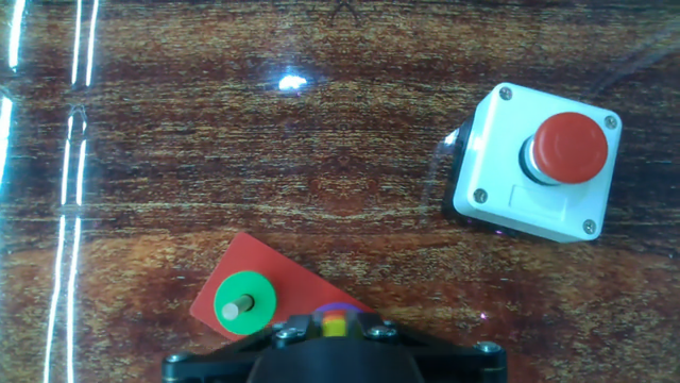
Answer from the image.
**If this photo were rotated 90 degrees counterclockwise, would the green disc be above or below the red push button at 570,139? Return JSON.**
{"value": "below"}

**When pixel columns are numbered from the right, which object has the smaller column index, the green disc or the red push button at 570,139? Return JSON.**
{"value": "the red push button"}

**In standard image coordinates, where y grows downward, which of the red push button at 570,139 or the green disc has the smaller y value? Return JSON.**
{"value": "the red push button"}

